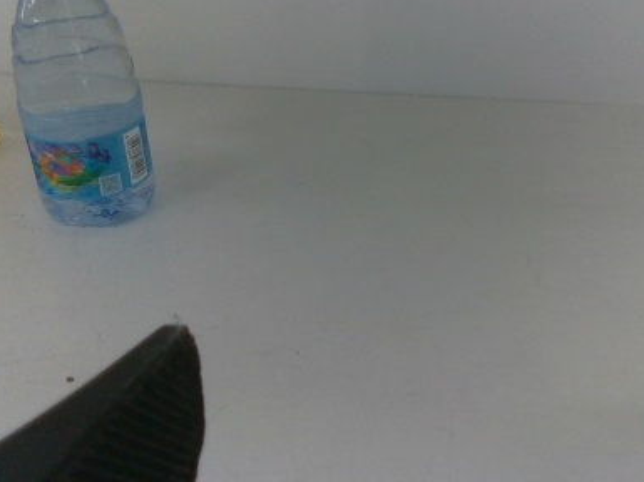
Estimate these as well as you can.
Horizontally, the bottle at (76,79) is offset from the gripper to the left.
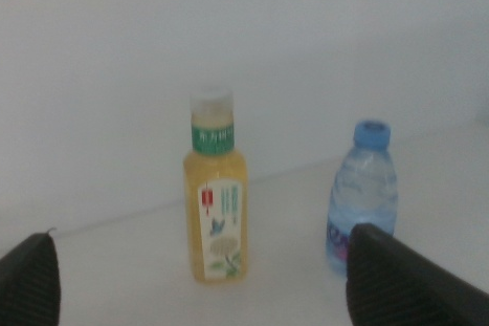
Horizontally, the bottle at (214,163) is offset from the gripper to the right.
